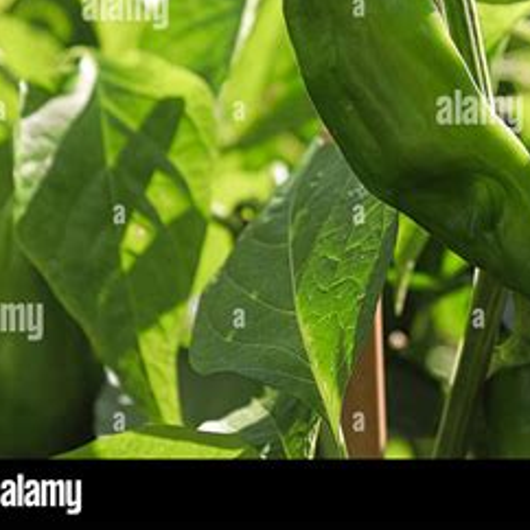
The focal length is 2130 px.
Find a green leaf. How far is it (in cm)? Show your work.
Pixel: (121, 211)
Endpoints: (112, 62), (152, 417)
Size in the image = √((152 - 112)² + (417 - 62)²) = 357 px
Actual size ≈ 11.8 cm
Depth = focal length · actual size / size in the image = 2130 · 11.8 / 357 = 70.4 cm
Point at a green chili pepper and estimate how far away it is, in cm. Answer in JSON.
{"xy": [425, 112], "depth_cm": 53.1}
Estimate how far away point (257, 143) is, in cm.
86.0
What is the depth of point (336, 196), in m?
0.622
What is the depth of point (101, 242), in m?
0.694
